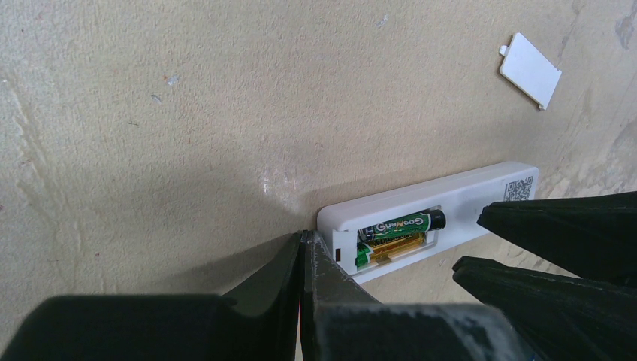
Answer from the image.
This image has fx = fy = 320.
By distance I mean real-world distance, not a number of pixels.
the spot at pixel (578, 177) distance from the spot at pixel (569, 163) - 2.7 centimetres
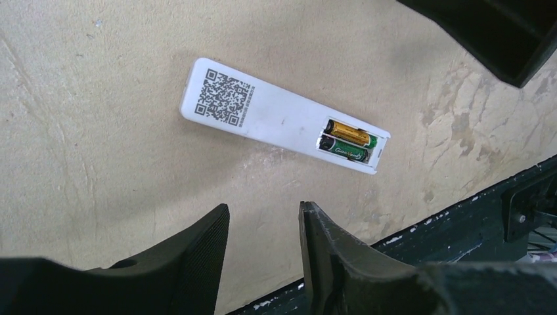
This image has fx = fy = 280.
the spot at pixel (309, 110) distance from the spot at pixel (400, 168) - 12.3 centimetres
